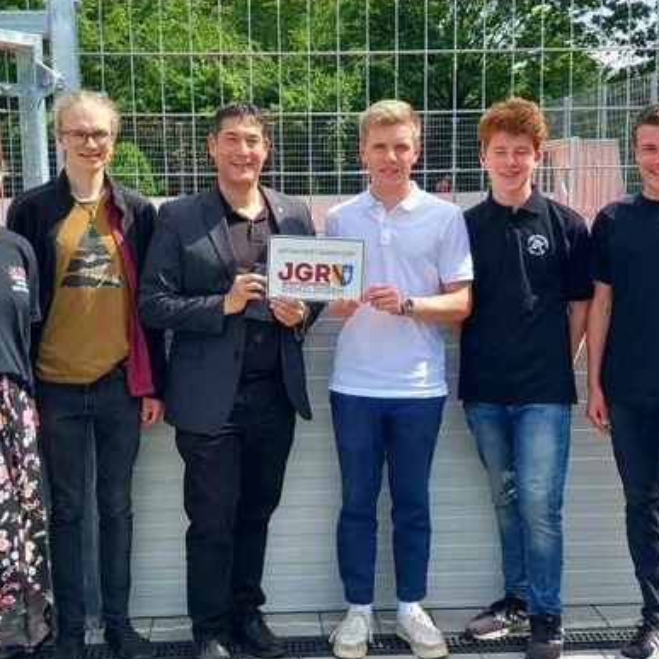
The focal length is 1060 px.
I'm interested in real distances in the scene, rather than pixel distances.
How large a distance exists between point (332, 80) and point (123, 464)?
5.91 ft

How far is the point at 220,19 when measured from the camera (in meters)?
4.31

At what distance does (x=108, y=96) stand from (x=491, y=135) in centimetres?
151

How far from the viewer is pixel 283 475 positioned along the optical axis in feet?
13.2

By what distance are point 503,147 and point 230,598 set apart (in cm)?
195

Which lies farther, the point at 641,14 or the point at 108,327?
the point at 641,14

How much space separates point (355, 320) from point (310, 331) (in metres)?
0.37

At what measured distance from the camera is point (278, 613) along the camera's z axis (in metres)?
4.39

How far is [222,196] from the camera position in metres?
3.78

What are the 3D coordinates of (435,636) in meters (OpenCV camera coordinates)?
(0.39, 1.15, 3.98)

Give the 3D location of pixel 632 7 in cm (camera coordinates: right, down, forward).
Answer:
(124, -132, 438)

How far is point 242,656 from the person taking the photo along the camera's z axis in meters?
3.98

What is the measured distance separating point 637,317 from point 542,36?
4.63 ft

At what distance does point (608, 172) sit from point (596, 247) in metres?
0.80

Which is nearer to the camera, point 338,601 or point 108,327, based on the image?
point 108,327

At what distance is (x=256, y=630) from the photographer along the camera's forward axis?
400 cm

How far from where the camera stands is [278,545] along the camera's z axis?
14.3 ft

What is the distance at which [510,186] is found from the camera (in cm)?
386

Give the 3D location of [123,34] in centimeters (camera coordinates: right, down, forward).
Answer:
(-83, -119, 429)

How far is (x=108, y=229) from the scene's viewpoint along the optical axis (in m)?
3.74

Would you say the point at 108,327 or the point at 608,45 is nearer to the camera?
the point at 108,327
